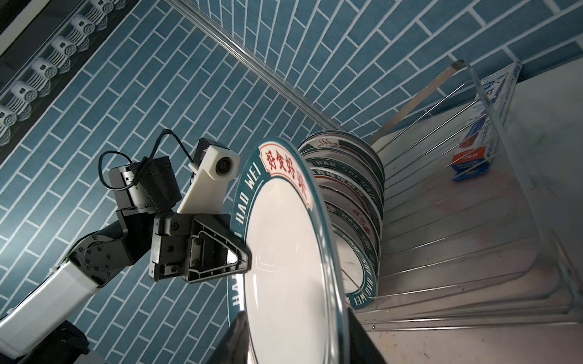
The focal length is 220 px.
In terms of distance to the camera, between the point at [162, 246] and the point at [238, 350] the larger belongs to the point at [162, 246].
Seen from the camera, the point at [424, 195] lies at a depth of 38.8 cm.
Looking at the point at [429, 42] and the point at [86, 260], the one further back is the point at [429, 42].
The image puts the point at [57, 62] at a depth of 64.4 cm.
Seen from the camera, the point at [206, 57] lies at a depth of 74.9 cm.
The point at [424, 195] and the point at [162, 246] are 39.9 cm apart.
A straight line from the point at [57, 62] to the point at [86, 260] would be 68.8 cm long.
